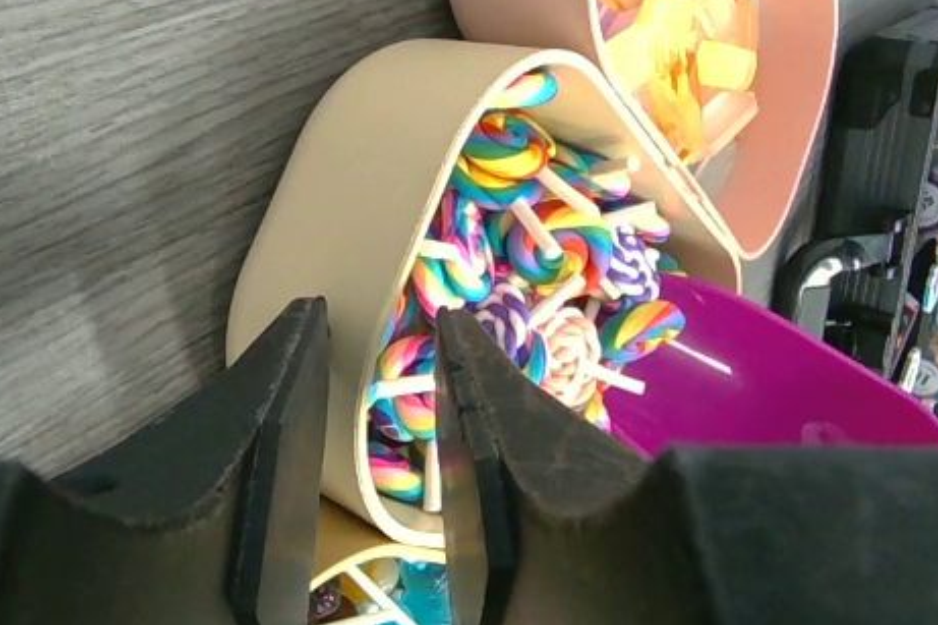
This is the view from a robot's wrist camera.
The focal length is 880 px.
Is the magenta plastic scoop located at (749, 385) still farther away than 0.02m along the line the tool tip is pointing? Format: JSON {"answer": true}
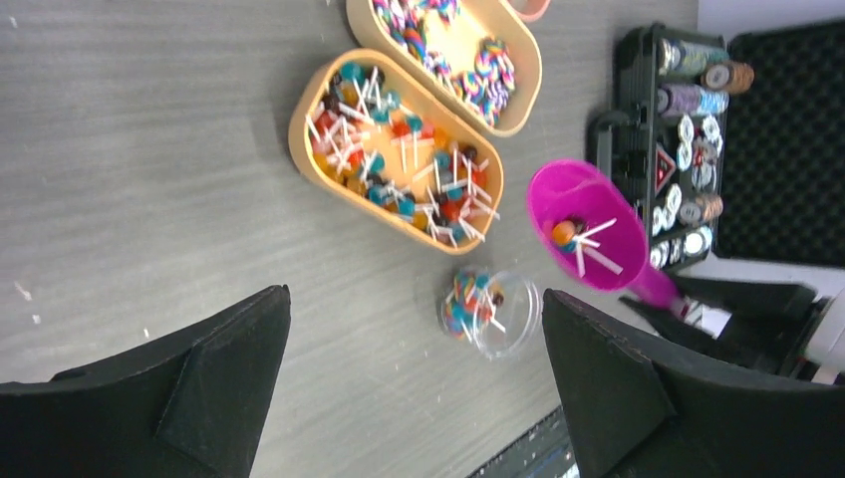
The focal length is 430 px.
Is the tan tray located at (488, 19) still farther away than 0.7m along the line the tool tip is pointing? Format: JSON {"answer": false}
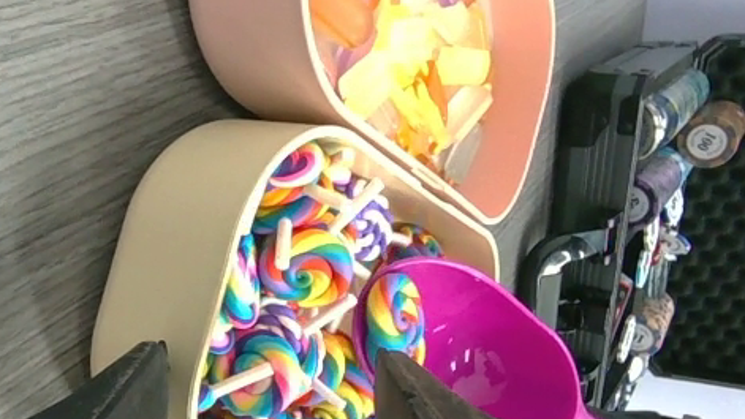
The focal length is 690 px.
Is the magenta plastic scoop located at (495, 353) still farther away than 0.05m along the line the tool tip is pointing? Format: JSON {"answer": true}
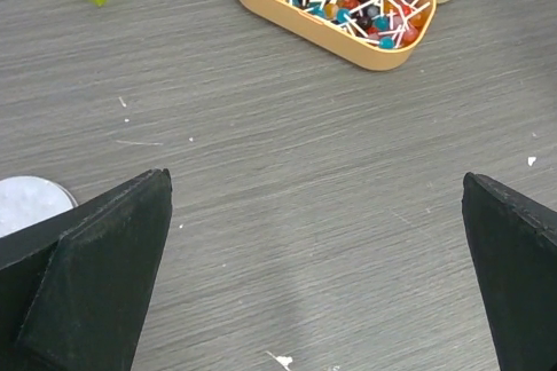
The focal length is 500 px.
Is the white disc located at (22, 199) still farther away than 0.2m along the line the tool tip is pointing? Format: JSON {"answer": false}
